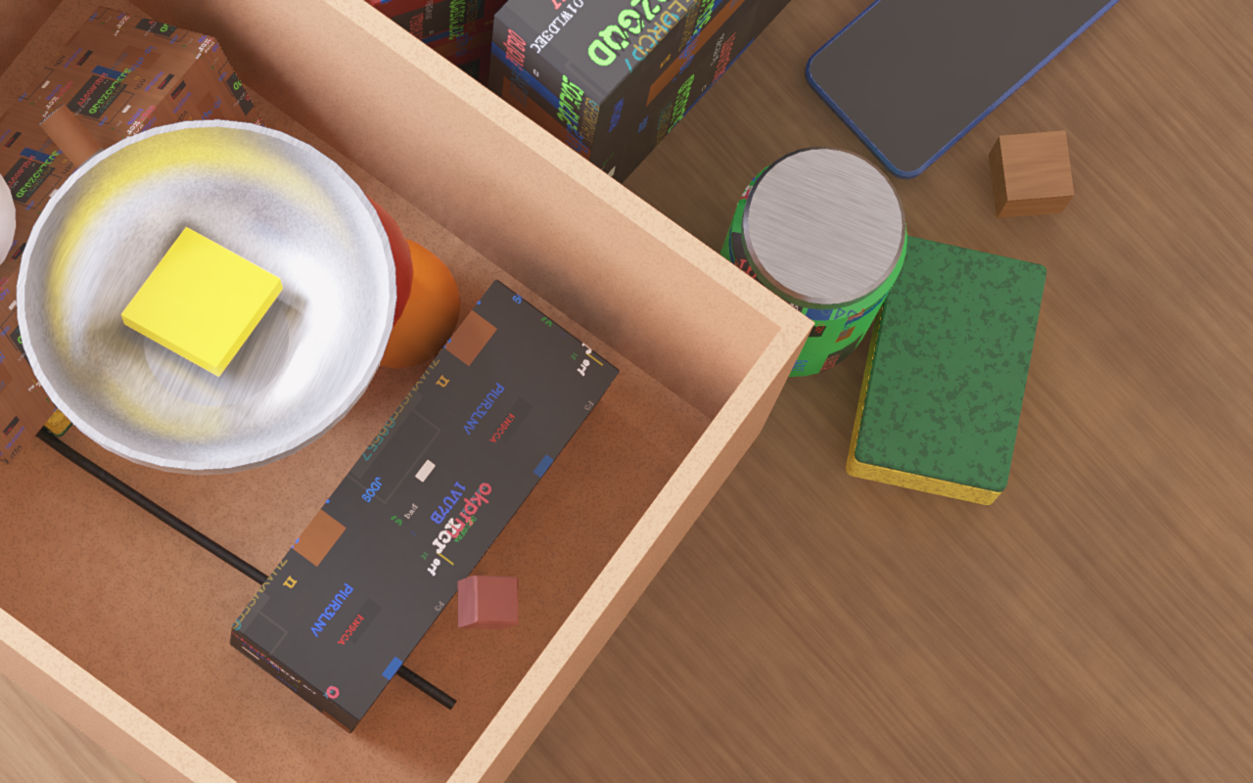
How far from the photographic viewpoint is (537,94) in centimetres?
153.9

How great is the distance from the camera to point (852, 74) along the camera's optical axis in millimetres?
1708

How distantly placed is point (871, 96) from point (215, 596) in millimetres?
393

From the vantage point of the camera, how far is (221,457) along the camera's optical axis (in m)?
1.483

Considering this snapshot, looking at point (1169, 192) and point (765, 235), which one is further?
point (1169, 192)

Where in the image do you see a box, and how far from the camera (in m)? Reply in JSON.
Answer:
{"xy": [422, 506], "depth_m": 1.574}

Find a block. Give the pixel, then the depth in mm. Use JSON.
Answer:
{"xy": [487, 602], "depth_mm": 1551}

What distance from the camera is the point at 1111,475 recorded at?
168.2 centimetres

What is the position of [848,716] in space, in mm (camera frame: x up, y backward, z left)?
(-151, -1649, -103)

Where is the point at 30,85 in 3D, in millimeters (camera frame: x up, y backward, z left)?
(139, -1615, 271)

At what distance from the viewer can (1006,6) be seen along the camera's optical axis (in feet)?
5.644

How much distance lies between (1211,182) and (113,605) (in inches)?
22.11

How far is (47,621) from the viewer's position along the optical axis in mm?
1632

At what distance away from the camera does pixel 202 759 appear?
4.615ft

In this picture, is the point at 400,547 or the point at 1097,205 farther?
the point at 1097,205

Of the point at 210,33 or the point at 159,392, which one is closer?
the point at 159,392

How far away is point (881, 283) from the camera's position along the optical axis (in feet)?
5.102

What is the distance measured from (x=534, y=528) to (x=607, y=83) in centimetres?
25.8

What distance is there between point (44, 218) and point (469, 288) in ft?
0.855
